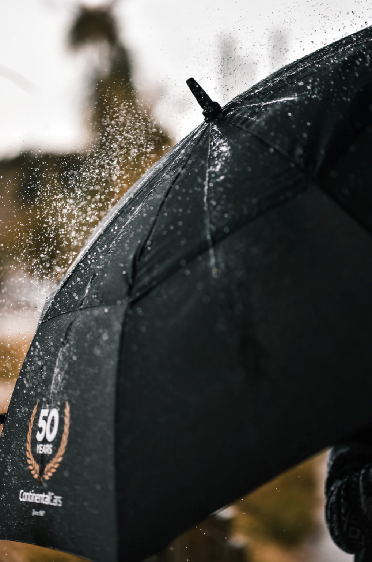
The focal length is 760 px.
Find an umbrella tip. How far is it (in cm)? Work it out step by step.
Pixel: (204, 100)
Edge pixels: (188, 78), (215, 116)
Size in pixels = sqrt((215 - 188)^2 + (116 - 78)^2) = 47 px
Physical size ≈ 6.3 cm
Depth = focal length * physical size / size in pixels = 760 * 6.3 / 47 = 101.9 cm
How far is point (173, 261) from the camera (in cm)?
87.0
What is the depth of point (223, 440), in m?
0.782
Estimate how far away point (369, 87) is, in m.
0.897
